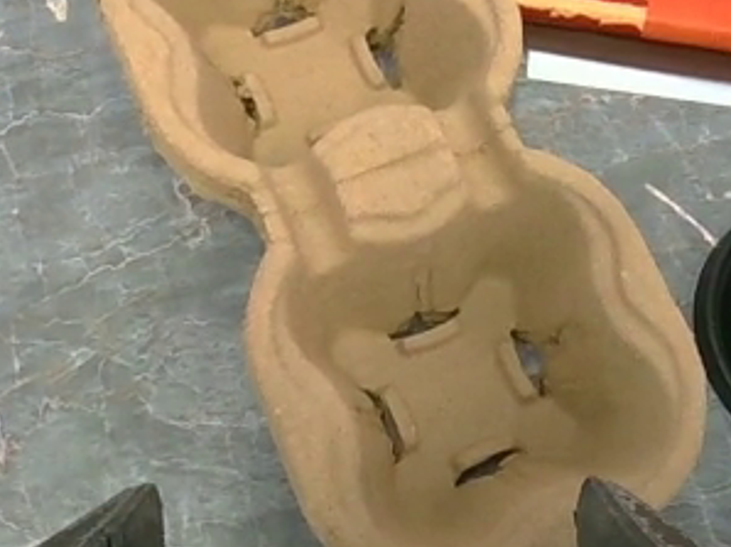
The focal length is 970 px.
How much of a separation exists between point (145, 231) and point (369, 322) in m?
0.079

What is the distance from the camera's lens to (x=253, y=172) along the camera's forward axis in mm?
248

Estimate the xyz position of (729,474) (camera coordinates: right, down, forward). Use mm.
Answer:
(110, 61, 283)

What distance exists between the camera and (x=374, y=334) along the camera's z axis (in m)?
0.276

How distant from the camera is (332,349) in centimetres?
27.0

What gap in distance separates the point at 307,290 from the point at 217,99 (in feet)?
0.212

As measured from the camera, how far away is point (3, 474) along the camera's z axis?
27.1cm

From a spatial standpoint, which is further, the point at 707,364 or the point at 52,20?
the point at 52,20

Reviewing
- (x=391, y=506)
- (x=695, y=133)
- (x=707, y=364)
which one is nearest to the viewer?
(x=391, y=506)

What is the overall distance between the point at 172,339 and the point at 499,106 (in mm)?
116

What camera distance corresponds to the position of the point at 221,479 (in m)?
0.274

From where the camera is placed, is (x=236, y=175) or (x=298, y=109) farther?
(x=298, y=109)

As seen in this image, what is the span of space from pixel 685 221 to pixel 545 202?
0.081m

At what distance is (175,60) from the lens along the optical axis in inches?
10.27

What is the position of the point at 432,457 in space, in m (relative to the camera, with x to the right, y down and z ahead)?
(0.019, 0.052, 0.265)

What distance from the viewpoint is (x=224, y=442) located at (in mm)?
278

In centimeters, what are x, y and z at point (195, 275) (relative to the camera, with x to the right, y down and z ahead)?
(-5.2, 0.1, 29.6)

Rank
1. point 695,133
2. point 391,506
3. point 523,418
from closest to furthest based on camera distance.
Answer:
1. point 391,506
2. point 523,418
3. point 695,133

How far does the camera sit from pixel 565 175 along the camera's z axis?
25.1cm

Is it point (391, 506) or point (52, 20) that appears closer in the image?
point (391, 506)

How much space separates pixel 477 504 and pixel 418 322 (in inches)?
2.26

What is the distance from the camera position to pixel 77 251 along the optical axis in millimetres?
296

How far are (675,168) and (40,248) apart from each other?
8.01 inches
